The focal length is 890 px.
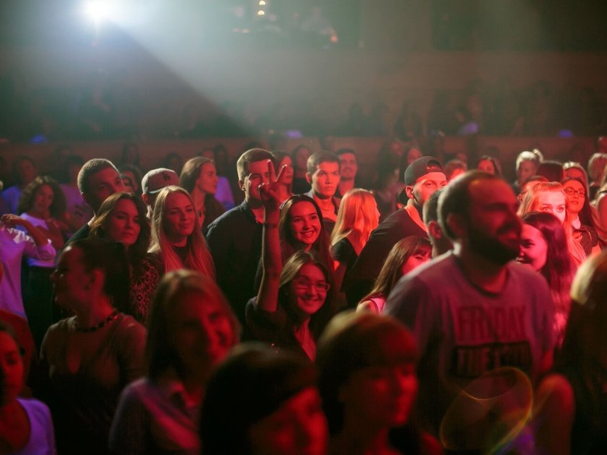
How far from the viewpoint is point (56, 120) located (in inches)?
518

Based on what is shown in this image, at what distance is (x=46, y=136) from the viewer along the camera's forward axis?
12.5m

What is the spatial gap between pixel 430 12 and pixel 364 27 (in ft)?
4.11

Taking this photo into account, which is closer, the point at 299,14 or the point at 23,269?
the point at 23,269

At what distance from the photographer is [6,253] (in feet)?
19.3

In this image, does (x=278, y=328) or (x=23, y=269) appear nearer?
(x=278, y=328)

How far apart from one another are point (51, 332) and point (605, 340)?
2.20 metres

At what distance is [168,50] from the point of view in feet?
50.6

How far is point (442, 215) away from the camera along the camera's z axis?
334 centimetres

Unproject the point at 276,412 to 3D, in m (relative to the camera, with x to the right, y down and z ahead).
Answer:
(-0.06, 0.43, 2.04)

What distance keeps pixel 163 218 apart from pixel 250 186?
2.98 feet

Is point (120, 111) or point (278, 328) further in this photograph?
point (120, 111)

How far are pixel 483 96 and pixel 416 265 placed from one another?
11.5 metres

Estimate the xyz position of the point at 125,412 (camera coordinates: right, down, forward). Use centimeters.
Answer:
(-54, 56, 269)

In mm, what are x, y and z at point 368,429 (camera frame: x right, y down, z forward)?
(181, 561, 2474)

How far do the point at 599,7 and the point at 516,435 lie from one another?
1571 cm

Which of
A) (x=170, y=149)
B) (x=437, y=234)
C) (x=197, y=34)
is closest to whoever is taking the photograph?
(x=437, y=234)

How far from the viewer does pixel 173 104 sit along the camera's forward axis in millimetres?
15574

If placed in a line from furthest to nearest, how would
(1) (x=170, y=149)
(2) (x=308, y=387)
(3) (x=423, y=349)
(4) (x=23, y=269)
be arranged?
(1) (x=170, y=149) → (4) (x=23, y=269) → (3) (x=423, y=349) → (2) (x=308, y=387)

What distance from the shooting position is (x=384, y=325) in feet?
8.28

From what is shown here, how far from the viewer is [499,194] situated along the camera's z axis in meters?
3.20

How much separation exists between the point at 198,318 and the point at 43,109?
11.0 metres

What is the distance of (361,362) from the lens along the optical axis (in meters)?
2.46
